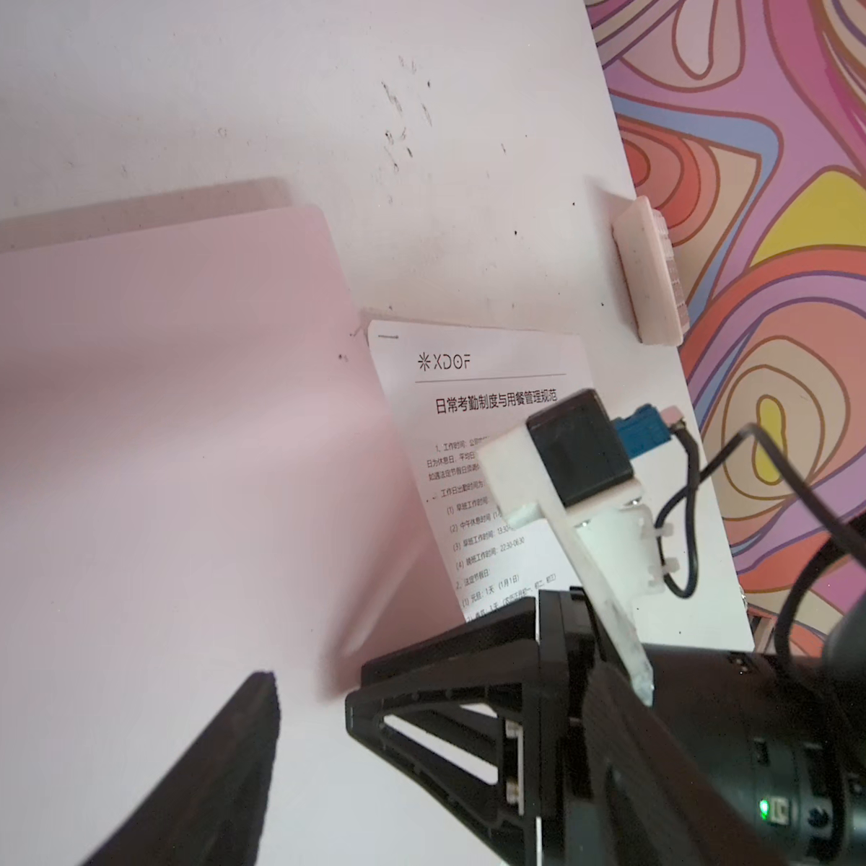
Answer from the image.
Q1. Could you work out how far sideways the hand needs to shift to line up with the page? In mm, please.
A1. Right: 29 mm.

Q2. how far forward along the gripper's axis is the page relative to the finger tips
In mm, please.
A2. 217 mm.

